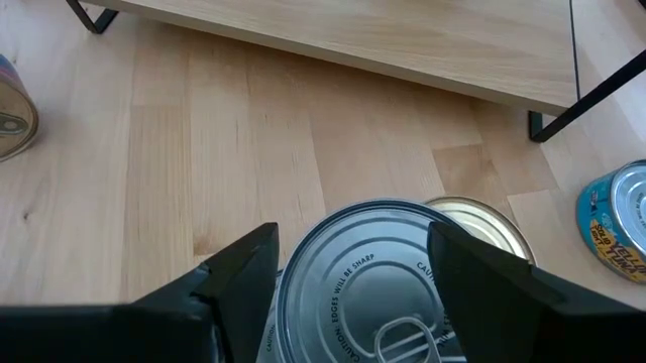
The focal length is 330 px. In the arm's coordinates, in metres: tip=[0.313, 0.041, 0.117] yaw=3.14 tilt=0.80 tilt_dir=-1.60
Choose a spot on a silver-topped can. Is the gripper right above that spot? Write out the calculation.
Silver-topped can: pixel (379, 282)
Spot straight below the gripper: (345, 255)
Error right in the picture ≈ 0.013 m
Error up in the picture ≈ -0.011 m
Picture right, in the arm's axes = (cos(yaw), sin(yaw)) = (cos(3.14), sin(3.14)) = (-1.000, 0.002)
Picture up, in the arm's axes = (-sin(yaw), cos(yaw)) = (-0.002, -1.000)
Move = error right × picture right + error up × picture up = 0.013 × (-1.000, 0.002) + (-0.011) × (-0.002, -1.000) = (-0.013, 0.011) m
Target = tip + move = (0.313, 0.041) + (-0.013, 0.011) = (0.300, 0.052) m
Distance to move = √((-0.013)² + 0.011²) = 0.017 m
Lined up (within 0.02 m)? 0.017 < 0.02, so yes
